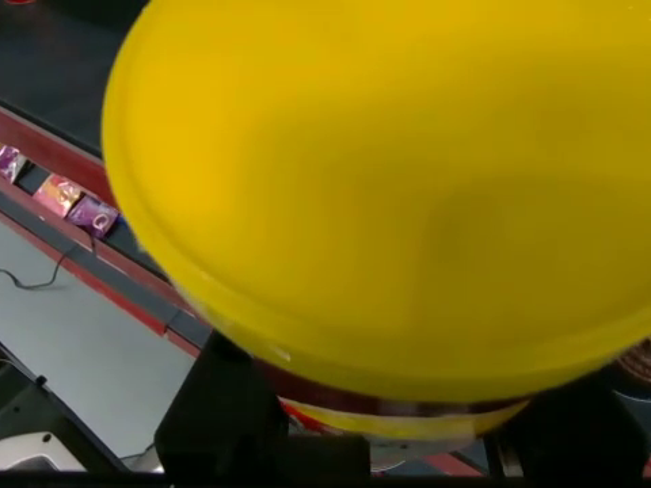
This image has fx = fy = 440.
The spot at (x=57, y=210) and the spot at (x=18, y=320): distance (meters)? 0.67 m.
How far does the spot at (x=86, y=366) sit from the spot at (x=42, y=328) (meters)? 0.21 m.
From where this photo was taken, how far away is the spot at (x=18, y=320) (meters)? 1.38 m.
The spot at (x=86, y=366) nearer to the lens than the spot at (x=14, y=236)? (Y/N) Y.
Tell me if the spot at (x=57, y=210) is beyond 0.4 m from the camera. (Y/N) Y.
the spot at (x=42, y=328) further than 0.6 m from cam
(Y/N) Y.
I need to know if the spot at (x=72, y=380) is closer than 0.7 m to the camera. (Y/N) N.
